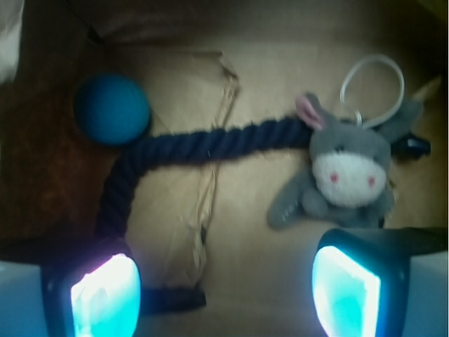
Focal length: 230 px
Is the breadth of the teal ball located at x=111, y=107 smaller than 60 millimetres? True or false?
True
Judging from the image, how far is the gray animal located at x=342, y=189 from the teal ball located at x=111, y=107, in mm?
Roughly 119 millimetres
For the gray animal located at x=342, y=189 and the teal ball located at x=111, y=107, whose distance to the camera is larger?
The teal ball
